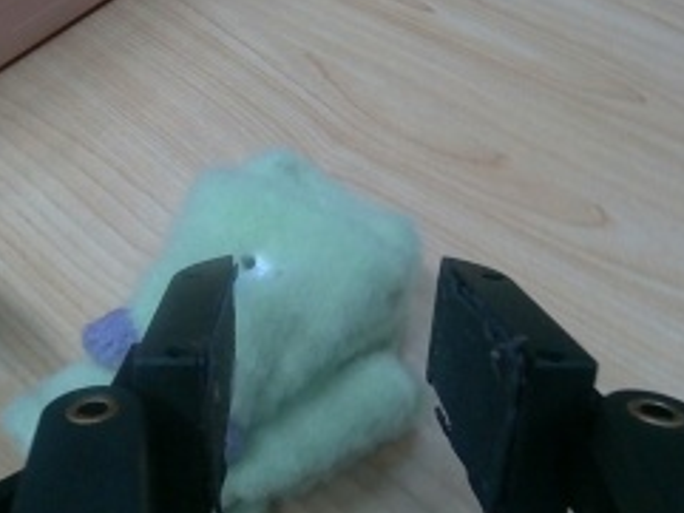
Operator: Compare the depth of the green gloves at (299,327) and point (424,437); which is closer to the camera?
Robot: The green gloves at (299,327).
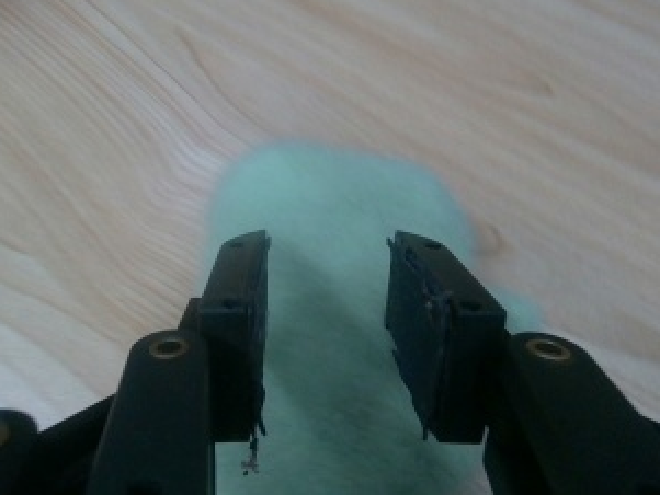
Operator: Compare the depth of the green sock at (345,351) and point (428,79); which is closer to the camera?
Robot: The green sock at (345,351).
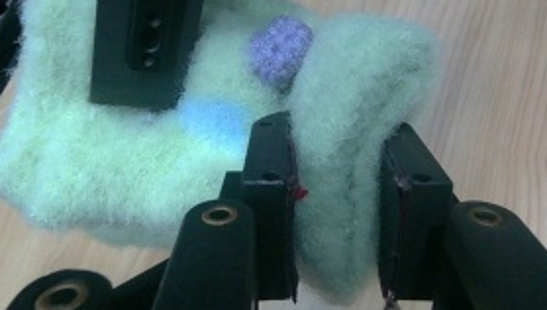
Operator: Compare the depth of point (93,265) and point (151,93); which is closer to the camera?
Robot: Point (151,93).
